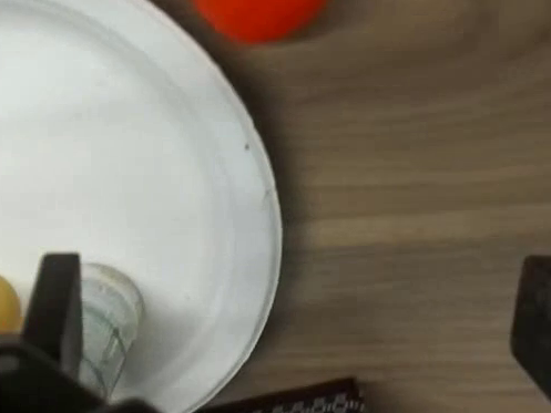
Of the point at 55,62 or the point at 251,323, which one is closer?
the point at 55,62

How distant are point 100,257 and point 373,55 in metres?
0.134

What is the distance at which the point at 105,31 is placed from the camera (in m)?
0.274

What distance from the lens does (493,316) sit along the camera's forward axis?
321 millimetres

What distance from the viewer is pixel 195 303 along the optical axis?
0.325m

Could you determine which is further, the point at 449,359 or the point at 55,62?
the point at 449,359

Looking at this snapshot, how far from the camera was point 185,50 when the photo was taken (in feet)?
0.870

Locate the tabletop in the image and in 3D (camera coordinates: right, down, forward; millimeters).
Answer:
[489, 100], at (70, -36, 285)

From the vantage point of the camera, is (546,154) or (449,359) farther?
(449,359)

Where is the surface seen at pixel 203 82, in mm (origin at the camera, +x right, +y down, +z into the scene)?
(-24, -42, 271)

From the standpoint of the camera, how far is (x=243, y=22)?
24.4cm

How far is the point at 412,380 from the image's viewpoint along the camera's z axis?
0.337 m

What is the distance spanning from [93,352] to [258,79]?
0.117 m

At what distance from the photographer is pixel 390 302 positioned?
323mm

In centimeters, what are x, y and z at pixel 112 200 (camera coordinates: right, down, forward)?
(-6.4, -0.2, 31.4)

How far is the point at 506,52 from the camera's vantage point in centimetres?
27.8

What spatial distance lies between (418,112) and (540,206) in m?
0.054

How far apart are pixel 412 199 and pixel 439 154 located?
0.064 feet
